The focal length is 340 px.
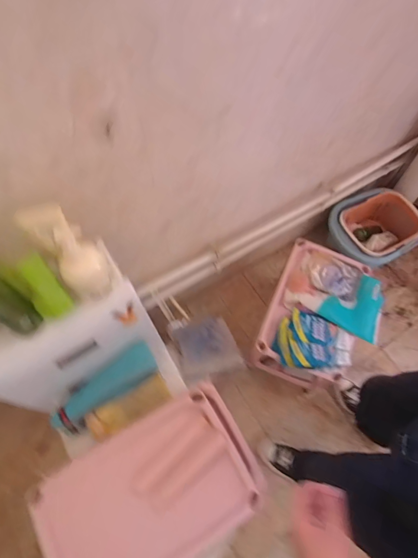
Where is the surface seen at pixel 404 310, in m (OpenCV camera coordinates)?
(0.842, 0.133, 1.464)

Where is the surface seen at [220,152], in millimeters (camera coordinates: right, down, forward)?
(27, -308, 829)

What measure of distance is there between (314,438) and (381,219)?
3.324 ft

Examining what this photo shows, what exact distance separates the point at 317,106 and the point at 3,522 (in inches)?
65.17

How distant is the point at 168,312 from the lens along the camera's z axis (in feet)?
4.13

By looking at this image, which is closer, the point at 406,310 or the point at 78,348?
the point at 78,348

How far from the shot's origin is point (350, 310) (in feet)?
3.74

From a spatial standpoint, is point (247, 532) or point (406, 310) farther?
point (406, 310)

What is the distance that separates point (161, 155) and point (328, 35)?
535 millimetres

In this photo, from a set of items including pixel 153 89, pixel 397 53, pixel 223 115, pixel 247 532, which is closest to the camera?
pixel 153 89

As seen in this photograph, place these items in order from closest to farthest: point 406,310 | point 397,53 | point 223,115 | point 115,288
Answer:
point 115,288, point 223,115, point 397,53, point 406,310

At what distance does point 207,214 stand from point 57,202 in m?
0.45

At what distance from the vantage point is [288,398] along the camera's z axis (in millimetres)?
1298

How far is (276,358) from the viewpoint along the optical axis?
108.4cm

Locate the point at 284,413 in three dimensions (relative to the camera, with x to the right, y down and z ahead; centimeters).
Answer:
(28.5, 50.5, 128.2)

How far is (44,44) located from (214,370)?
0.98m

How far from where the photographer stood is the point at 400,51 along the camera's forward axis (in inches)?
37.56

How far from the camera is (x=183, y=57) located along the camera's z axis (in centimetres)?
55.5

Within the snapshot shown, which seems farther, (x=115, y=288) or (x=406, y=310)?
(x=406, y=310)

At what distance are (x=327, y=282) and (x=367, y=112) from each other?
0.58 m

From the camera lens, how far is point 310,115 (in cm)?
107.1

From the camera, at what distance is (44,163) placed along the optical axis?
1.973ft

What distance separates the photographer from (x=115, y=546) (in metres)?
0.72
